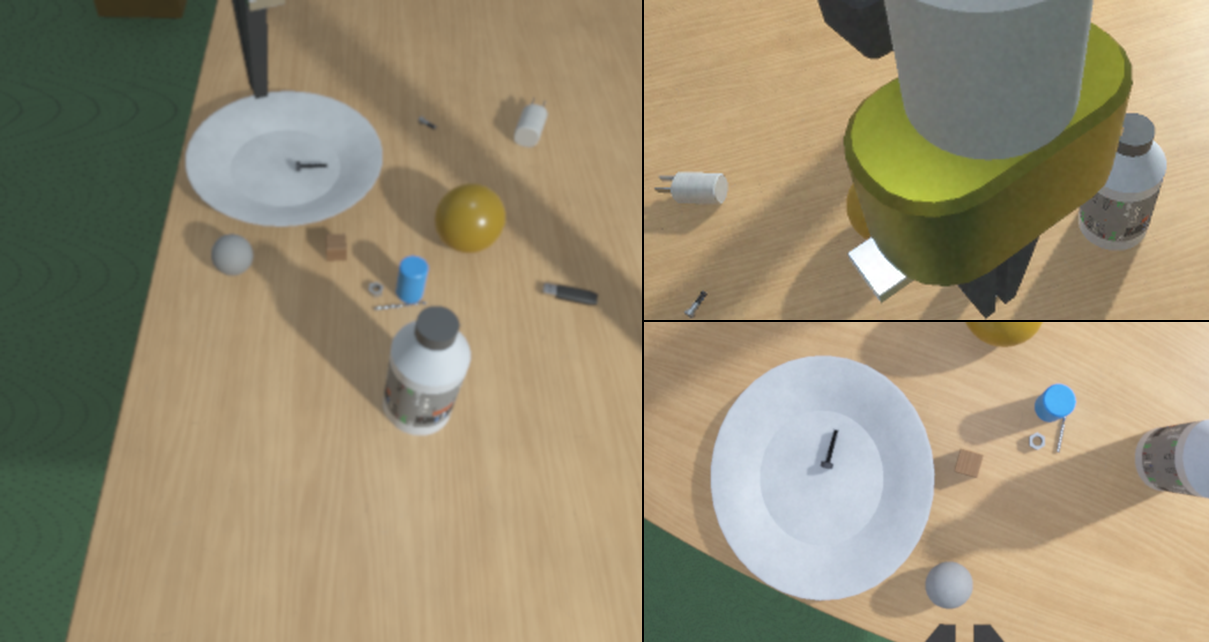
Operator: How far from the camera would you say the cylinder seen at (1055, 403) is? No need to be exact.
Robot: 28 cm
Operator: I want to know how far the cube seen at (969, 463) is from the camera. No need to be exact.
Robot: 31 cm
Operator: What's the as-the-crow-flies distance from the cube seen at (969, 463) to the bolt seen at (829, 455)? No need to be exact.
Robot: 12 cm
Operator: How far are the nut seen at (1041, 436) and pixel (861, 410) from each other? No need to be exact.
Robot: 15 cm
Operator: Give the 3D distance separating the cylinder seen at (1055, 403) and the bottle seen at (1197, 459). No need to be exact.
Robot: 11 cm
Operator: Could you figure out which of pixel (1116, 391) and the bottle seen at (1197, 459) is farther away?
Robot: pixel (1116, 391)
